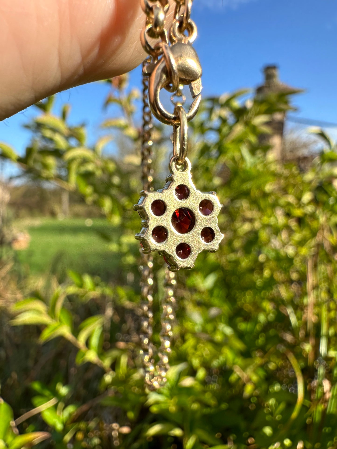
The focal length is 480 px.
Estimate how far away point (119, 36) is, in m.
0.09
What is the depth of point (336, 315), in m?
0.14
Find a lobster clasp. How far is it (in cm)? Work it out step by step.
Position in the image: (173, 77)
Endpoints: (165, 123), (183, 42)
Apparent size = √((183 - 165)² + (123 - 42)²) = 83 px
Actual size ≈ 1.3 cm
Distance from the camera = focal length × actual size / apparent size = 480 × 1.3 / 83 = 7.5 cm
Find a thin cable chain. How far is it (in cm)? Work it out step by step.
Position in the image: (148, 275)
Endpoints: (146, 59), (159, 387)
Apparent size = √((159 - 146)² + (387 - 59)²) = 328 px
Actual size ≈ 6.4 cm
Distance from the camera = focal length × actual size / apparent size = 480 × 6.4 / 328 = 9.4 cm
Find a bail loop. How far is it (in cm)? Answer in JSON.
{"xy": [180, 135], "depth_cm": 7.8}
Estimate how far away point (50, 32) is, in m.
0.08
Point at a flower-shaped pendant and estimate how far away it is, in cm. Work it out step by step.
Position in the image: (178, 220)
Endpoints: (174, 157), (181, 267)
Apparent size = √((181 - 174)² + (267 - 157)²) = 110 px
Actual size ≈ 1.8 cm
Distance from the camera = focal length × actual size / apparent size = 480 × 1.8 / 110 = 7.9 cm
